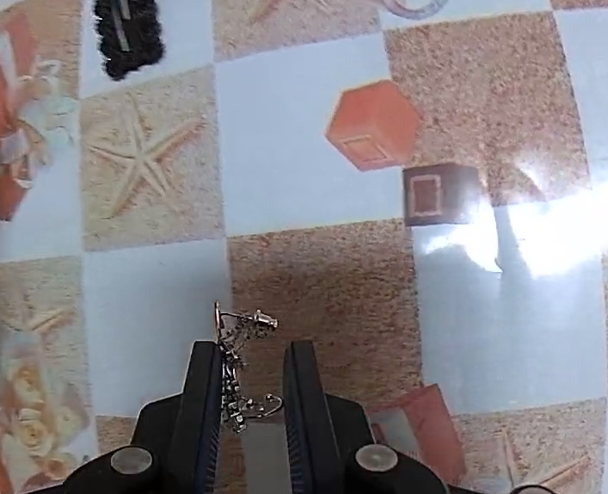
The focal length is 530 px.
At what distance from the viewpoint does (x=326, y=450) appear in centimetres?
7.7

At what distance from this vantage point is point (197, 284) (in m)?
0.189

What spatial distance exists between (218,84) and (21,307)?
0.423 ft

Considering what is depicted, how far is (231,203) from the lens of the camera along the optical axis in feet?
0.614

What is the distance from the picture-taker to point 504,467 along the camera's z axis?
0.524ft

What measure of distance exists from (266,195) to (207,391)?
10.1cm

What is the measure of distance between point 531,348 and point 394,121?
0.089 m

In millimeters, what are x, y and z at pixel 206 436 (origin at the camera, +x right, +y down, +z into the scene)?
(-16, 31, 83)

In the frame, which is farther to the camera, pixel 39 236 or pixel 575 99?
pixel 39 236

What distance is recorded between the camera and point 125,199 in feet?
0.649

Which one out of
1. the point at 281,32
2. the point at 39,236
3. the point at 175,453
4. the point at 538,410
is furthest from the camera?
the point at 39,236

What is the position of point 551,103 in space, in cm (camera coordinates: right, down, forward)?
(8.6, -4.8, 16.3)

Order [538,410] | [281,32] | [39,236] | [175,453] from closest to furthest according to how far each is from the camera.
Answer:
[175,453]
[538,410]
[281,32]
[39,236]

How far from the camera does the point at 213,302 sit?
0.614 ft

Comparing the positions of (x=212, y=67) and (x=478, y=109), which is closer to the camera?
(x=478, y=109)

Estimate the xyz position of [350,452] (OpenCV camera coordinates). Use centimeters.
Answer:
(0.8, 3.2, 7.8)

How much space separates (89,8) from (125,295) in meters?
0.132

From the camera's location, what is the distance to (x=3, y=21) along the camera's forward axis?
8.77 inches

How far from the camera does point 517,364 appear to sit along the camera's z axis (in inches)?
6.36

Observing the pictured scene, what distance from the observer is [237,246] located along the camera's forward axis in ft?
0.610

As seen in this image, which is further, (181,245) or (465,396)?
(181,245)

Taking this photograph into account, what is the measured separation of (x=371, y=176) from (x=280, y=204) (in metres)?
0.033

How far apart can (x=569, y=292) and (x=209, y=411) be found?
12.6 cm
